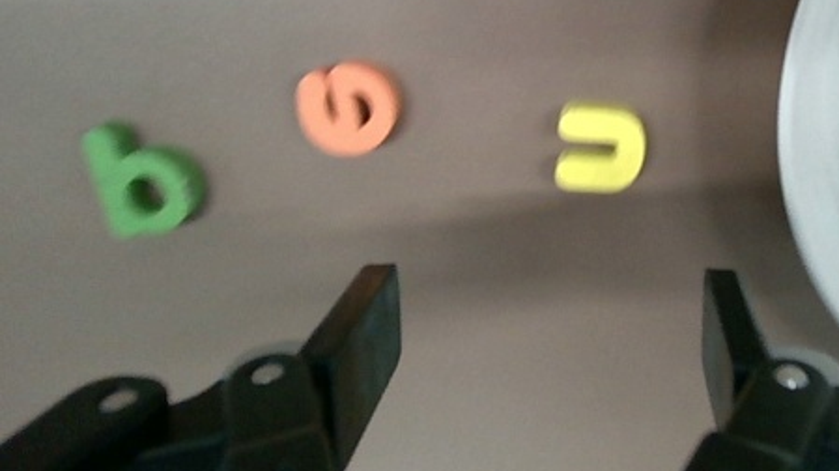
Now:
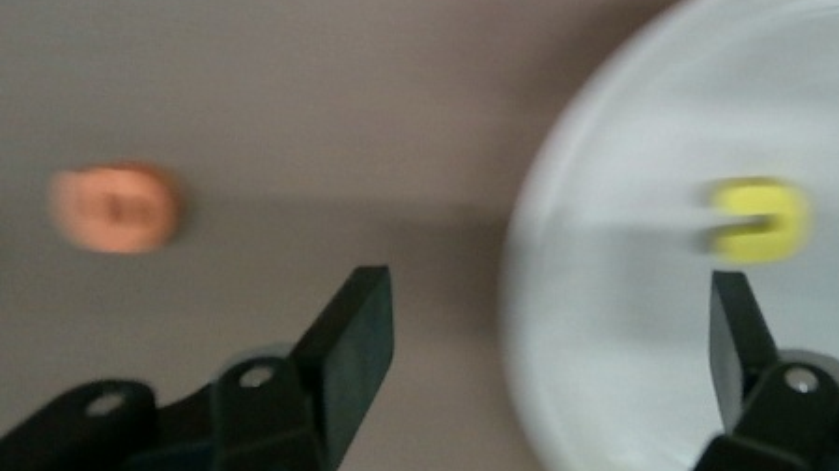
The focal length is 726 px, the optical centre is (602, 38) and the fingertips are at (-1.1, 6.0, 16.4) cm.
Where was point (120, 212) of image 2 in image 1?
[334, 109]
